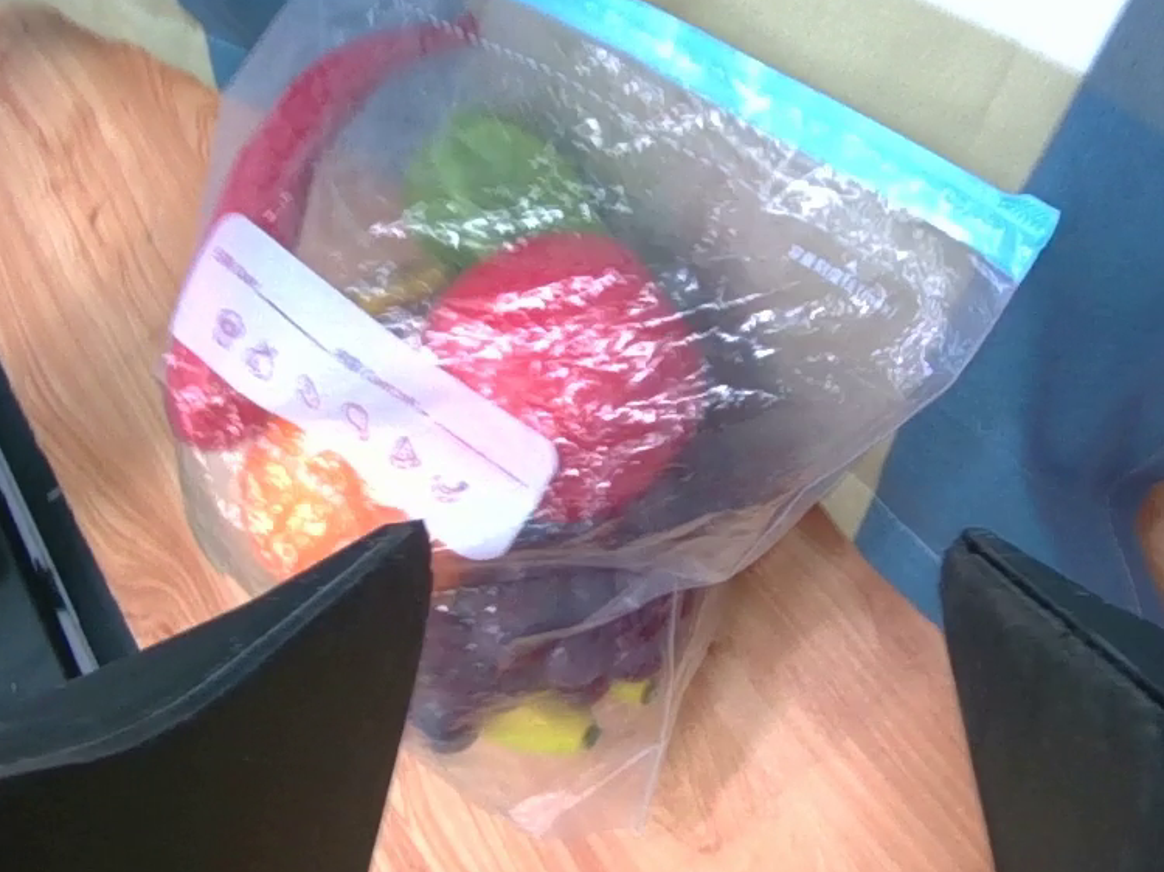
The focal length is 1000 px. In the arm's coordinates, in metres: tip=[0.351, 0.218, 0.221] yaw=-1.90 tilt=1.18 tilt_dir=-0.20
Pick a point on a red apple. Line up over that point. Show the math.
Red apple: pixel (570, 366)
Where the gripper would land: (871, 639)
Gap right in the picture: about -0.054 m
Gap up in the picture: about 0.061 m
Picture right, in the arm's axes = (cos(yaw), sin(yaw)) = (cos(-1.90), sin(-1.90)) = (-0.323, -0.946)
Picture up, in the arm's axes = (-sin(yaw), cos(yaw)) = (0.946, -0.323)
Move = gap right * picture right + gap up * picture up = -0.054 * (-0.323, -0.946) + 0.061 * (0.946, -0.323) = (0.075, 0.031) m
New position = tip + move = (0.351, 0.218) + (0.075, 0.031) = (0.426, 0.249) m
Length of the move = sqrt(0.075^2 + 0.031^2) = 0.081 m
Lined up before the move (within 0.02 m)? 0.081 >= 0.02, so no
